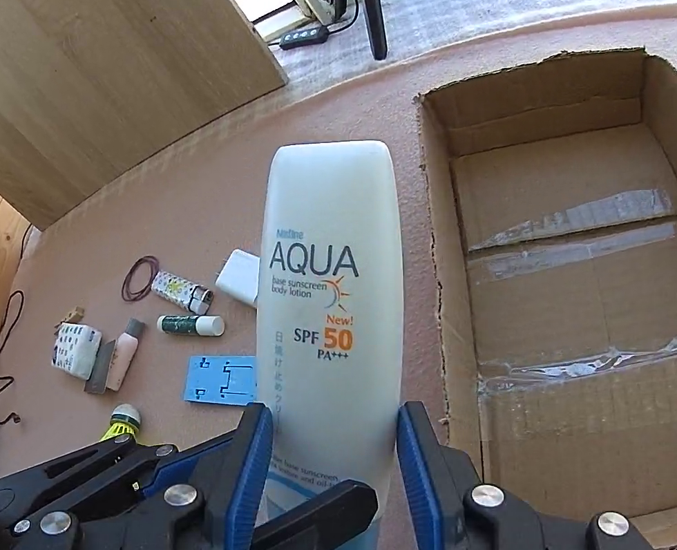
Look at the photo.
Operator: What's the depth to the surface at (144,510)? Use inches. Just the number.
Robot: 2.7
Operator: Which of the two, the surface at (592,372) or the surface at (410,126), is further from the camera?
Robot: surface at (410,126)
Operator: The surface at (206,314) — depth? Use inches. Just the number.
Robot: 13.6
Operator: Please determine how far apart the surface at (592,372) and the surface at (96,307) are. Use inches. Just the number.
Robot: 19.0
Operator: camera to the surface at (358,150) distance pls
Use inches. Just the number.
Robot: 4.4
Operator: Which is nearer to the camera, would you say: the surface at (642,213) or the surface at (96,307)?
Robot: surface at (642,213)
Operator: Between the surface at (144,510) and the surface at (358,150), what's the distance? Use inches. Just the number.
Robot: 3.9
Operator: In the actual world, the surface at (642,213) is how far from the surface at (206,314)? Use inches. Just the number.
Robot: 13.0
